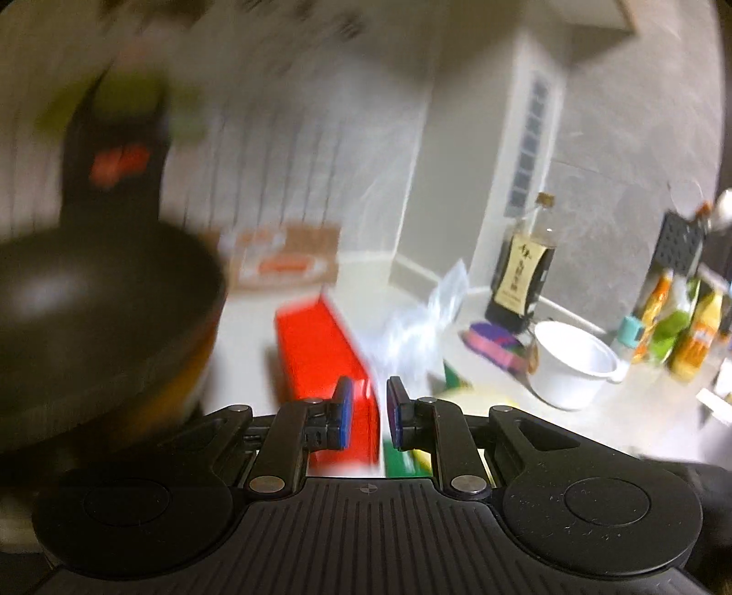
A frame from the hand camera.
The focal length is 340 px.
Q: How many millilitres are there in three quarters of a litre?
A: There are 750 millilitres in three quarters of a litre.
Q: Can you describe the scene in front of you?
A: You are looking at a pale kitchen counter with your black gripper jaws open in front of it. A large dark pan is close by on the left, a bright red object sits near the middle, and a dark bottle and several colourful bottles stand towards the right. Behind them are light grey, marbled walls.
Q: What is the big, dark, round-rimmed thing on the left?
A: A large pan or wok
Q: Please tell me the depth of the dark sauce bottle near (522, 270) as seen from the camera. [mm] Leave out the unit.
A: 577
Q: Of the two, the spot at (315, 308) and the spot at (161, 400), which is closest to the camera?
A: spot at (161, 400)
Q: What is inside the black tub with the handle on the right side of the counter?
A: The tub is white, not black.
